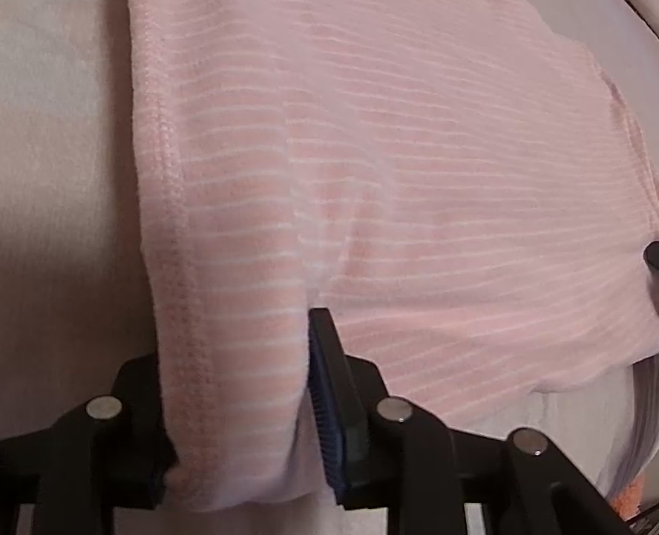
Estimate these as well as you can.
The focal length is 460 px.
<question>How far away from the viewer does the surface at x=205, y=124 sit? Answer in cm. Just the number.</question>
<answer>9.9</answer>
<question>depth of the pink striped garment at x=365, y=110
Answer in cm. Just the number. Answer "NOT_FOUND" if you can't see it.</question>
<answer>15.4</answer>
